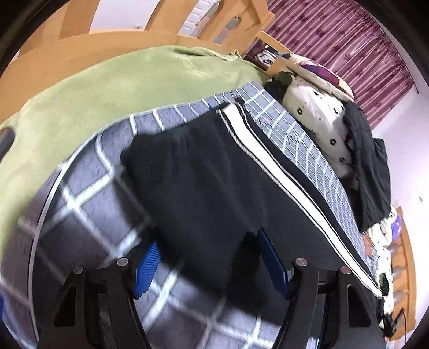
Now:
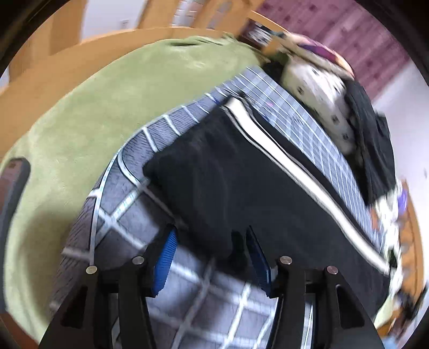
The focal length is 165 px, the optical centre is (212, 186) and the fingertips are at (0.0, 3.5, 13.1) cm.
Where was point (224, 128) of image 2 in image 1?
[213, 129]
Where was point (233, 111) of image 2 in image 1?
[227, 115]
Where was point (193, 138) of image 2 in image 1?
[179, 133]
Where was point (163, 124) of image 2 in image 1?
[150, 118]
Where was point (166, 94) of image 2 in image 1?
[160, 94]
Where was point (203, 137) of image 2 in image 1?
[189, 134]
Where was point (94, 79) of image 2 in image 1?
[93, 69]
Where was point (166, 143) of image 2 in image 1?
[150, 135]
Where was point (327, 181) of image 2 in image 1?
[321, 198]
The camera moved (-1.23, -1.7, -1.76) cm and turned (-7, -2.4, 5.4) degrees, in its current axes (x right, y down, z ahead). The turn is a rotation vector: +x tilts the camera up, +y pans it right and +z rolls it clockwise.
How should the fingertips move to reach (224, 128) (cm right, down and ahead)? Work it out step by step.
Same point in image 1: (213, 129)
Lens distortion: small
With the camera's turn undone = (213, 129) rotated by (7, 2.4, -5.4) degrees = (214, 105)
Parallax in y = 105 − 128 = -23 px
Pixels from centre = 105 − 186 = -81 px
Depth = (focal length × move down − pixels from centre × move ahead) / parallax = (165 × (-1.7) − (-81) × (-1.76)) / (-23) = (-280.5 − 142.56) / (-23) = -423.06 / (-23) = 18.4 cm
Right of the camera ≈ 1.4 cm
Down from the camera ≈ -6.7 cm
Offset = (right, down, depth) − fingertips = (1.4, -6.7, 18.4) − (0.0, 3.5, 13.1) = (1.4, -10.2, 5.3) cm
Between the fingers? no
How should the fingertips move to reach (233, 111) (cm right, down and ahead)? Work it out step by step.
Same point in image 1: (227, 115)
Lens distortion: small
With the camera's turn undone = (227, 115) rotated by (7, 2.4, -5.4) degrees = (227, 88)
Parallax in y = 88 − 111 = -23 px
Pixels from centre = 88 − 186 = -98 px
Depth = (focal length × move down − pixels from centre × move ahead) / parallax = (165 × (-1.7) − (-98) × (-1.76)) / (-23) = (-280.5 − 172.48) / (-23) = -452.98 / (-23) = 19.7 cm
Right of the camera ≈ 2.8 cm
Down from the camera ≈ -9.6 cm
Offset = (right, down, depth) − fingertips = (2.8, -9.6, 19.7) − (0.0, 3.5, 13.1) = (2.8, -13.1, 6.6) cm
Between the fingers? no
